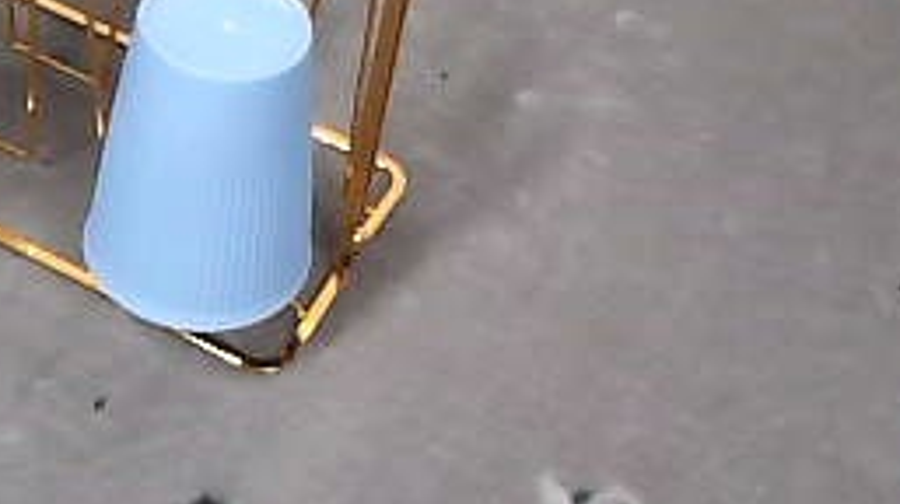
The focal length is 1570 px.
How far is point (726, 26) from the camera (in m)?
0.771
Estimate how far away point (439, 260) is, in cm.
64.2
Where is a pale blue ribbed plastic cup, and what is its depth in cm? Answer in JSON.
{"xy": [201, 218], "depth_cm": 51.2}
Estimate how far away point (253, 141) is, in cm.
49.9
